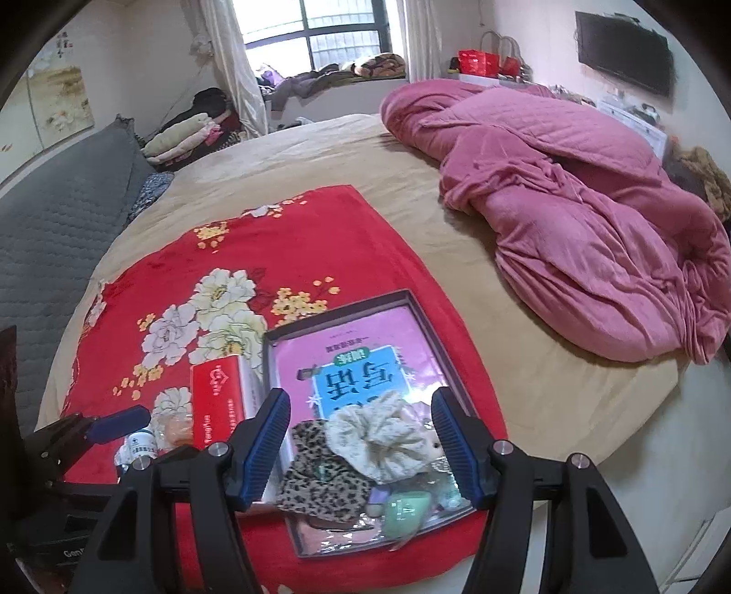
depth from camera for the spot at pixel (399, 221)
59.3 cm

Work out how far the spot at pixel (590, 417) is from the camera's viewpoint.
27.4 cm

Has the spot at pixel (283, 498) got more than 46 cm of space between it and the camera? Reply YES or NO.
NO

closer to camera: the spot at pixel (400, 401) or the spot at pixel (187, 169)?
the spot at pixel (400, 401)

Need depth of the spot at pixel (534, 220) from the camera.
35.1 cm

Quick one: depth of the spot at pixel (485, 170)?
44.7 cm

